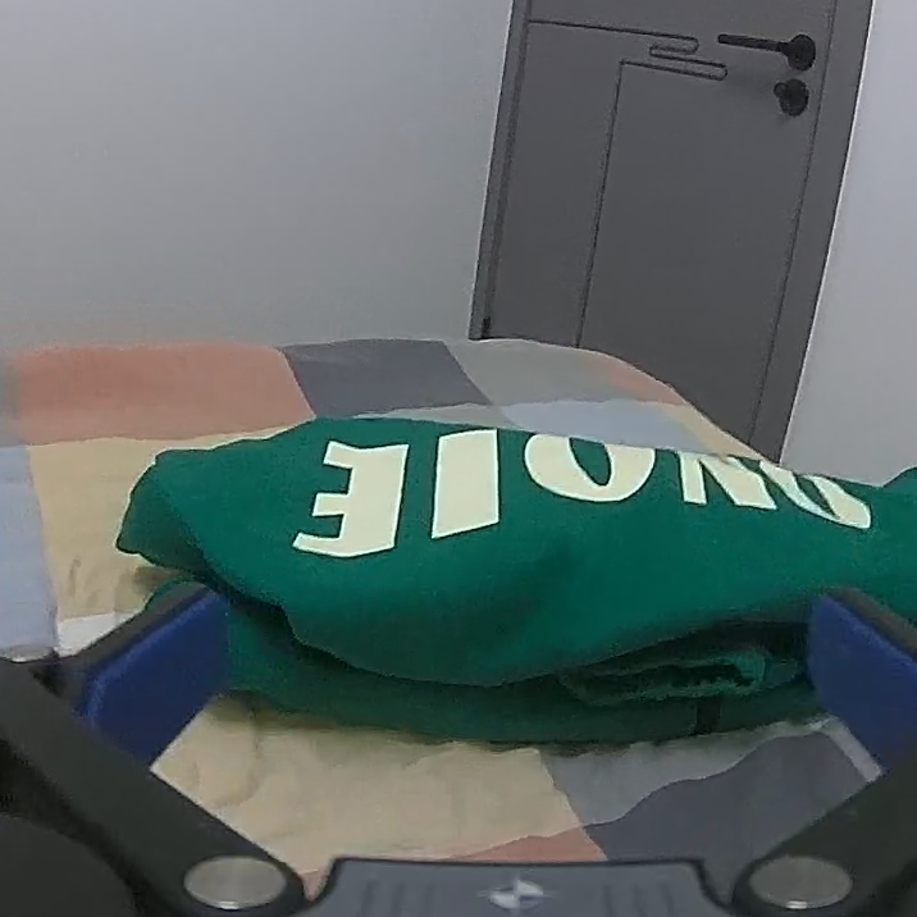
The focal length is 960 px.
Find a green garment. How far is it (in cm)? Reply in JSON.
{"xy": [475, 608], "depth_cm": 55.3}
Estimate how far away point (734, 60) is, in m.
1.496
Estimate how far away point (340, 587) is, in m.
0.546
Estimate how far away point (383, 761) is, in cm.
56.1
